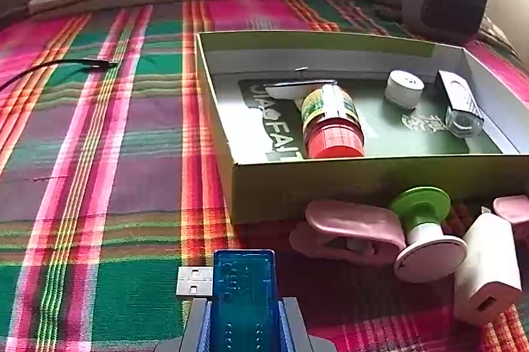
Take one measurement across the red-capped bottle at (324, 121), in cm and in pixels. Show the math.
Real size ≈ 2.9 cm
Edges: (302, 124), (358, 118)
Size in the image = √((358 − 302)² + (124 − 118)²) = 56 px
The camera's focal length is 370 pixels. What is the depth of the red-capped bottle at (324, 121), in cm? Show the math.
Distance = focal length × real size ÷ size in the image = 370 × 2.9 ÷ 56 = 19.2 cm
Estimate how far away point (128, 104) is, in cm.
23.1
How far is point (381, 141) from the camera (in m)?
0.214
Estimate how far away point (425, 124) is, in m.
0.234
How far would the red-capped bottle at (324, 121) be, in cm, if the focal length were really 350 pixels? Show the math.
Distance = focal length × real size ÷ size in the image = 350 × 2.9 ÷ 56 = 18.1 cm
